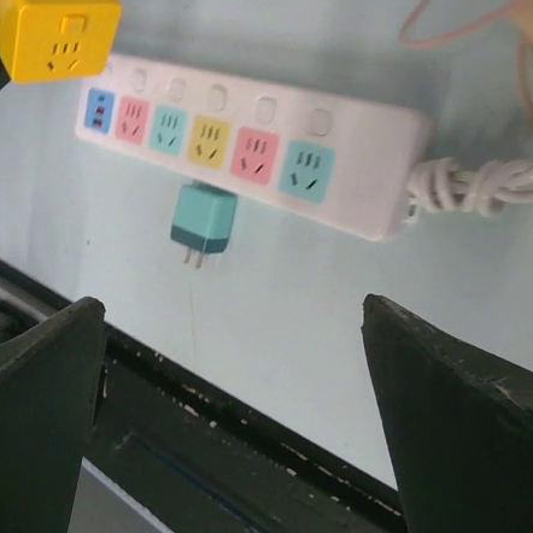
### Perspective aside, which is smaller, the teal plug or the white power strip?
teal plug

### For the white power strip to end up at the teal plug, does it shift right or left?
left

